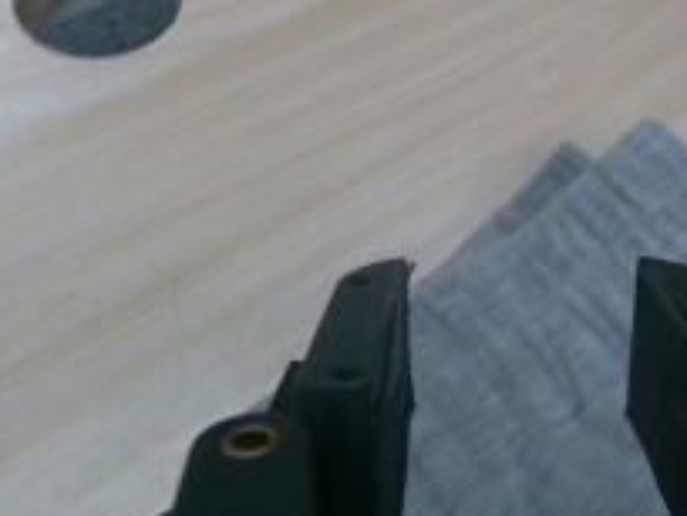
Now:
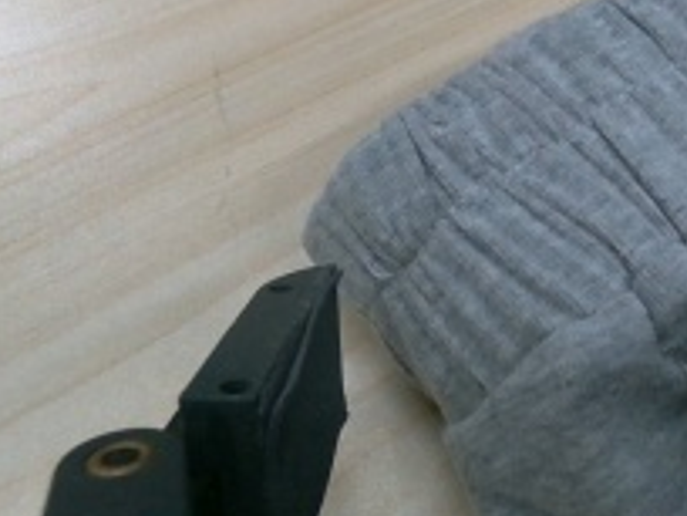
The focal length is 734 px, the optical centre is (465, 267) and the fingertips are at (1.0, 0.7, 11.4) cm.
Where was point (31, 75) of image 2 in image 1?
[16, 288]
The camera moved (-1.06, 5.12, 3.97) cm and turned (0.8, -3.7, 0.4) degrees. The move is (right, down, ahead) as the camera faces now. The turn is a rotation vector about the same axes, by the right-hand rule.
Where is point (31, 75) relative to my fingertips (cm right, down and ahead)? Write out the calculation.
In image 1: (16, 288)
Lens distortion: small
With the camera's turn undone = (16, 288) rotated by (-0.8, 3.7, -0.4) degrees = (79, 300)
Parallax in y = 300 - 75 = 225 px
Pixels from centre = 300 - 267 = 33 px
Depth = (focal length * move down - pixels from centre * move ahead) / parallax = (734 * 5.12 - 33 * 3.97) / 225 = (3758.08 - 131.01) / 225 = 3627.07 / 225 = 16.1 cm
Right of the camera = (x - centre x) * depth / focal length = (31 - 465) * 16.1 / 734 = -9.5 cm
Down from the camera = (y - centre y) * depth / focal length = (75 - 267) * 16.1 / 734 = -4.2 cm
Offset = (right, down, depth) - fingertips = (-9.5, -4.2, 16.1) - (1.0, 0.7, 11.4) = (-10.5, -4.9, 4.7) cm
Between the fingers? no
